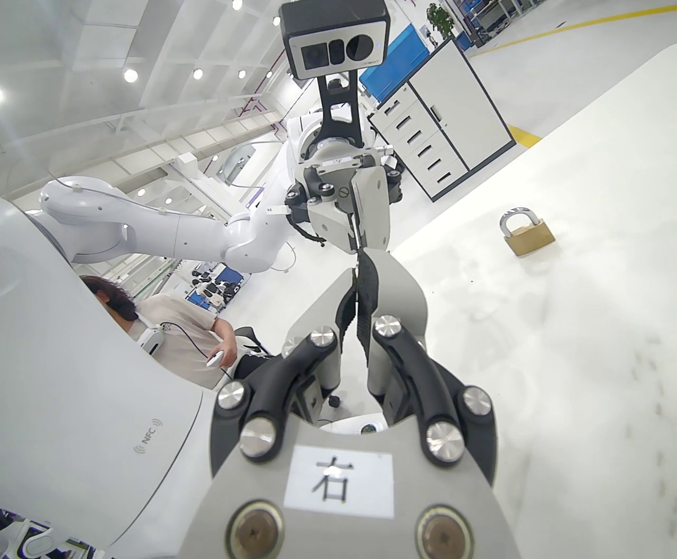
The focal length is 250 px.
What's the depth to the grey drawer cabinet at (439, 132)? ~1969 mm
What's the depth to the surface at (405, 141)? ~2048 mm
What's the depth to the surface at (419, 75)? ~1770 mm
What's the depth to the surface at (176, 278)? ~4449 mm
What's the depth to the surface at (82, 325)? ~290 mm
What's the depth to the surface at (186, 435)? ~304 mm
